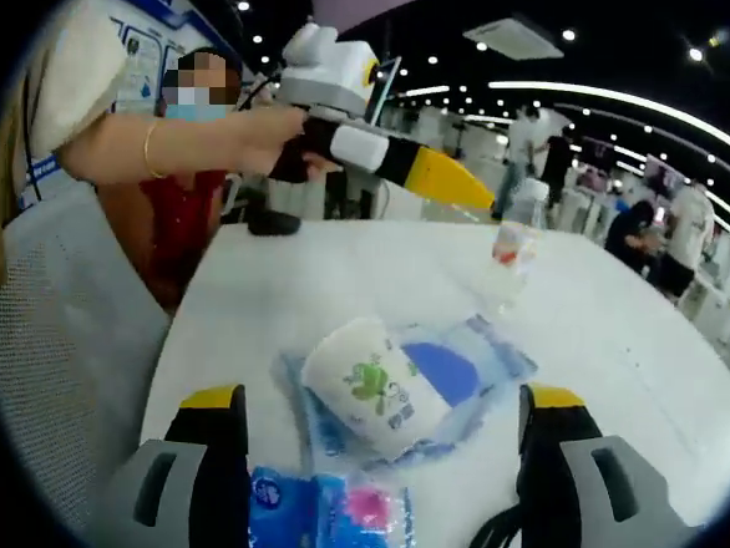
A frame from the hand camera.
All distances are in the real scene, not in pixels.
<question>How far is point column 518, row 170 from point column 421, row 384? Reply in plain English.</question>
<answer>About 3462 mm, straight-line.</answer>
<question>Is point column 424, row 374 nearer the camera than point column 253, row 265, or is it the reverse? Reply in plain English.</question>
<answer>Should be point column 424, row 374.</answer>
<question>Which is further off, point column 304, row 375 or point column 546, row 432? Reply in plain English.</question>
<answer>That's point column 304, row 375.</answer>
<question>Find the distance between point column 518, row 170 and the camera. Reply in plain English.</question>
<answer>Point column 518, row 170 sits about 2713 mm away.</answer>
